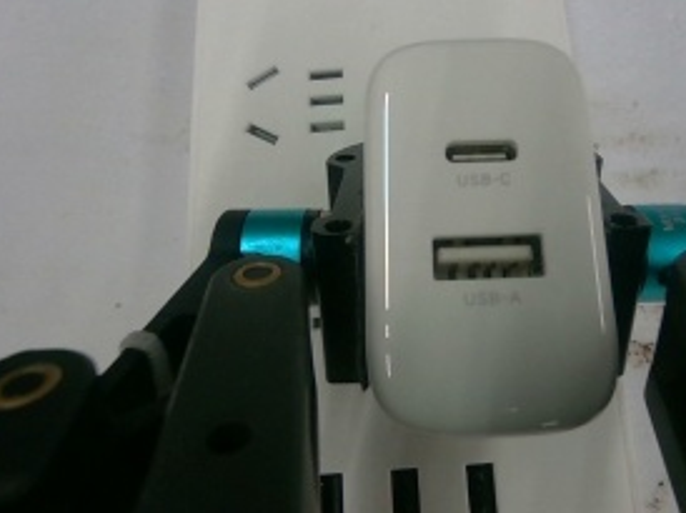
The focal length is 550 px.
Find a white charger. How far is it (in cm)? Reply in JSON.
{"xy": [491, 314], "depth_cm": 7.5}
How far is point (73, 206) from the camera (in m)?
0.147
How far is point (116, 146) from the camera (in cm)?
15.1
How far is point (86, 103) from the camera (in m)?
0.155
